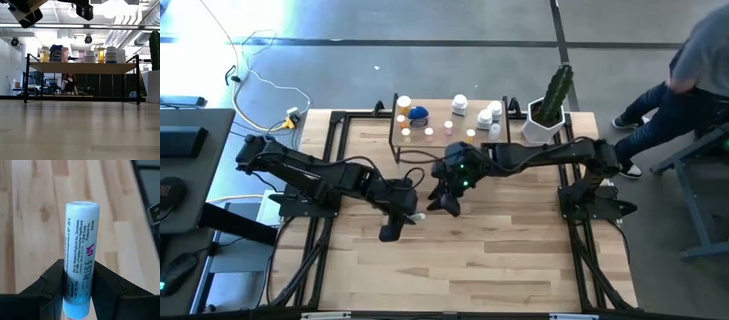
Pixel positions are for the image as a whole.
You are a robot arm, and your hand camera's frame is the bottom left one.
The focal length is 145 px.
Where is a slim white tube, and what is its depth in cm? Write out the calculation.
Position in the image: (79, 266)
Opposite edges: (64, 259), (94, 260)
Apparent span = sqrt((94 - 64)^2 + (260 - 259)^2) = 30 px
Actual span ≈ 1.7 cm
Distance = focal length * actual span / apparent span = 145 * 1.7 / 30 = 8.2 cm
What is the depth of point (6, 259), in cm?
26.7
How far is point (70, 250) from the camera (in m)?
0.081
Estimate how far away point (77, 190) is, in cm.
34.0
